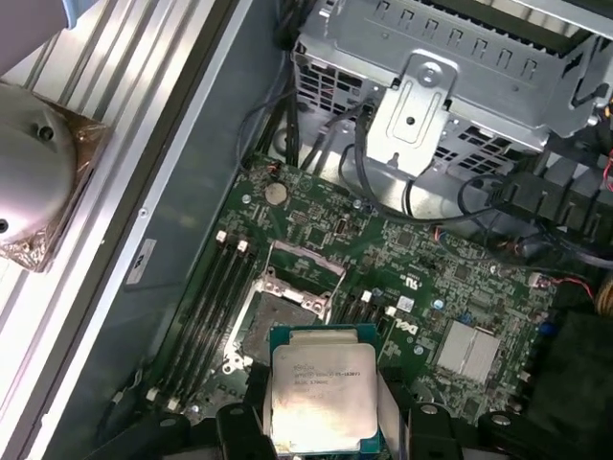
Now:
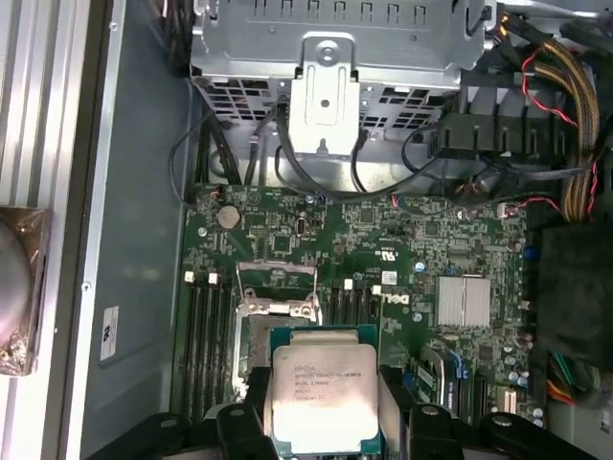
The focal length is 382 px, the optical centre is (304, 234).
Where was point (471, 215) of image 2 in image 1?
[504, 273]
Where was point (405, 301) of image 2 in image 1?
[412, 331]
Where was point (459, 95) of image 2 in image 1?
[539, 157]
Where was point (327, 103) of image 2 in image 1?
[412, 121]
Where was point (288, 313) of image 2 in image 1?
[300, 303]
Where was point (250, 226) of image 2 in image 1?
[292, 210]
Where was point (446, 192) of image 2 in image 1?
[488, 243]
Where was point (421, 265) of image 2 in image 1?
[440, 304]
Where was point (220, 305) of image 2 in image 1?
[239, 272]
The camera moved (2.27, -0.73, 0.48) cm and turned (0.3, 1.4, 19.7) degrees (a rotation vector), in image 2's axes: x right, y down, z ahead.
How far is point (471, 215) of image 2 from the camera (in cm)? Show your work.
Same point in image 1: (504, 273)
Lens distortion: small
With the camera's turn undone = (504, 273) rotated by (-0.3, -1.4, -19.7) degrees = (494, 207)
Parallax in x = 494 - 471 = 23 px
Pixels from centre = 494 - 304 = 190 px
Depth = (focal length * move right - pixels from centre * move ahead) / parallax = (382 * 2.27 - 190 * 0.48) / 23 = (867.14 - 91.2) / 23 = 775.94 / 23 = 33.7 cm
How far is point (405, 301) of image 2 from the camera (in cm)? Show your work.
Same point in image 1: (412, 331)
Lens distortion: small
With the camera's turn undone = (412, 331) rotated by (-0.3, -1.4, -19.7) degrees = (429, 292)
Parallax in x = 429 - 405 = 24 px
Pixels from centre = 429 - 304 = 125 px
Depth = (focal length * move right - pixels from centre * move ahead) / parallax = (382 * 2.27 - 125 * 0.48) / 24 = (867.14 - 60) / 24 = 807.14 / 24 = 33.6 cm
